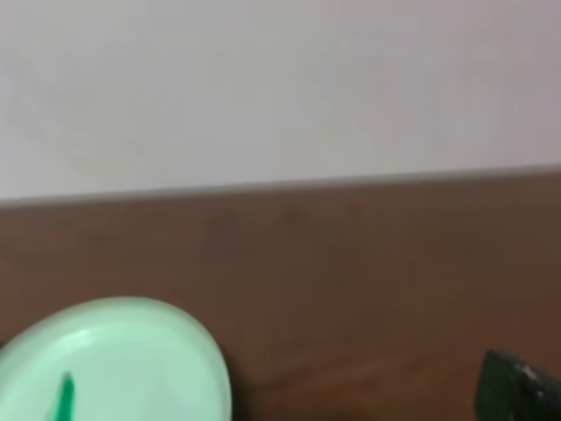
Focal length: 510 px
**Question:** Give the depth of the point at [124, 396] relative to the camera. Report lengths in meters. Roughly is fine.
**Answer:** 0.32 meters

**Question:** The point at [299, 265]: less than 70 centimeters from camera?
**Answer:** Yes

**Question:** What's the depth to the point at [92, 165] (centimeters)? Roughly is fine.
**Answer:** 61 centimeters

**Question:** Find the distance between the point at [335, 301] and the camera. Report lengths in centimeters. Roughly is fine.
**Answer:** 46 centimeters

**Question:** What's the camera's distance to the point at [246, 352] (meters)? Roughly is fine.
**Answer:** 0.40 meters

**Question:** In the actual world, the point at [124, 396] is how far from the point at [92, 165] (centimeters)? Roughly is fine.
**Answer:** 36 centimeters

